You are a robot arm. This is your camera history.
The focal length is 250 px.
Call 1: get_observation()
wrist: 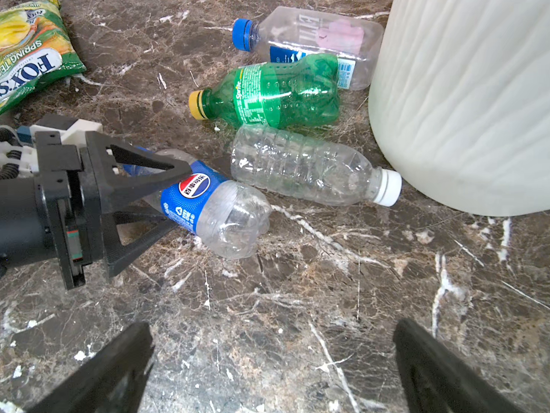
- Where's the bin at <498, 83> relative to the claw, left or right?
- Right!
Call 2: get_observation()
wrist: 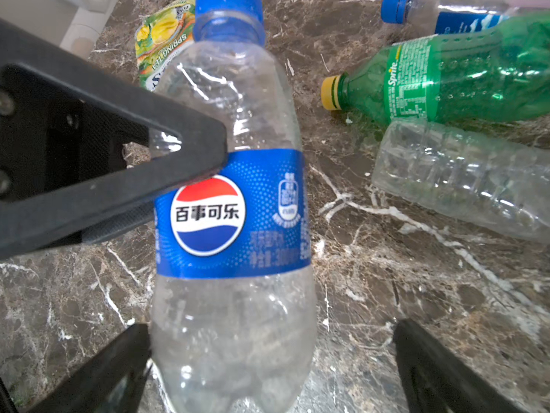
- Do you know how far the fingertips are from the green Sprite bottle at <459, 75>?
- 190 mm, roughly.
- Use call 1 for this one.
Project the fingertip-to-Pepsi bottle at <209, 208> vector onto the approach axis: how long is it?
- About 114 mm.
